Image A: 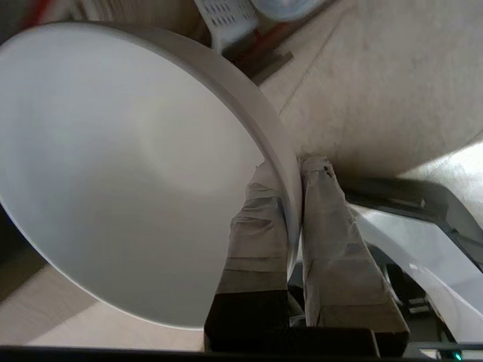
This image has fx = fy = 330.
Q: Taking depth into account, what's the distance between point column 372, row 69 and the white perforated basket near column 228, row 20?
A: 30.7 centimetres.
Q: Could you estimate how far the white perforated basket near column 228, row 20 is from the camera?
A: 43.2 centimetres.
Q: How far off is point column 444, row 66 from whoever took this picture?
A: 53.7 centimetres.
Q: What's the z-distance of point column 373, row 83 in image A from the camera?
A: 59.9 centimetres.
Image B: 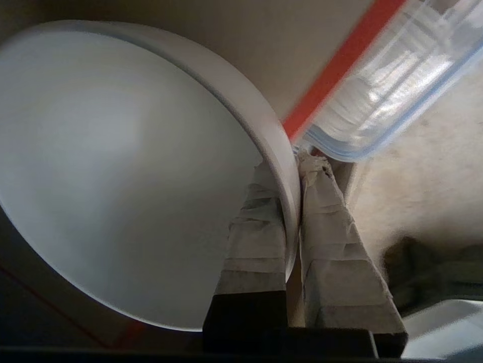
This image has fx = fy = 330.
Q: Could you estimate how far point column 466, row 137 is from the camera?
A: 54.4 centimetres.
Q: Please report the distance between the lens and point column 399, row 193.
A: 64.2 centimetres.
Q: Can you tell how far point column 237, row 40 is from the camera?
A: 13.4 centimetres.
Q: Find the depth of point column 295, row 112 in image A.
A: 69.1 centimetres.
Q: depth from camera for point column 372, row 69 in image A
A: 59.0 centimetres.
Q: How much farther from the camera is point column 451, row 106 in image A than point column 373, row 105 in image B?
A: 24.9 centimetres.
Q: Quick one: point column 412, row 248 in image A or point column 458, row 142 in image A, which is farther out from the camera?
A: Point column 458, row 142 in image A.
